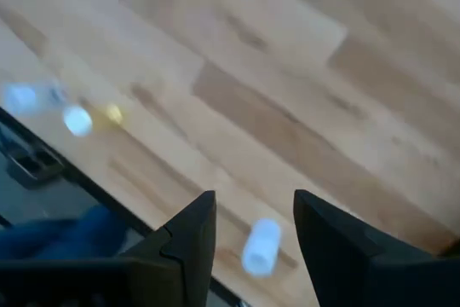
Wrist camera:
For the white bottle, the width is 0.034 m.
